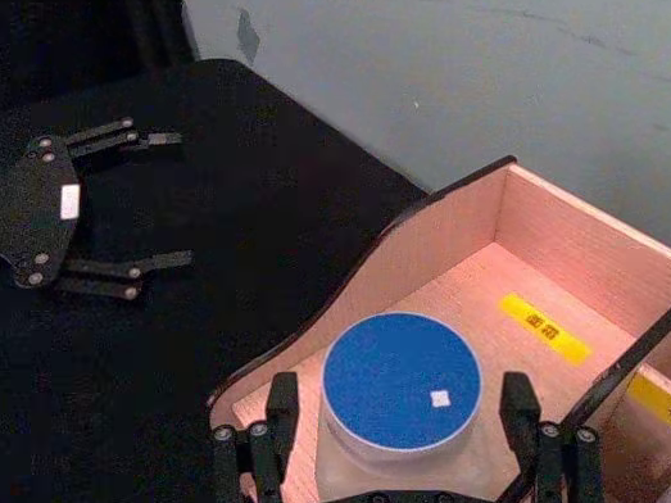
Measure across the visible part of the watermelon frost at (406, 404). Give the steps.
True size ≈ 4.4 cm
Edge pixels: (320, 407), (478, 403)
Size in pixels = √((478 - 320)² + (407 - 403)²) = 158 px
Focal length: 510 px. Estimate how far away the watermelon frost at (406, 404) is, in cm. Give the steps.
Depth = focal length × true size / size in pixels = 510 × 4.4 / 158 = 14.2 cm
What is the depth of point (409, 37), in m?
0.421
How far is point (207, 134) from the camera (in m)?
0.577
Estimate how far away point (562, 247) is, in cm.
25.9
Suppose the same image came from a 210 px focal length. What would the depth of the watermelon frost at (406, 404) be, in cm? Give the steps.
Depth = focal length × true size / size in pixels = 210 × 4.4 / 158 = 5.8 cm
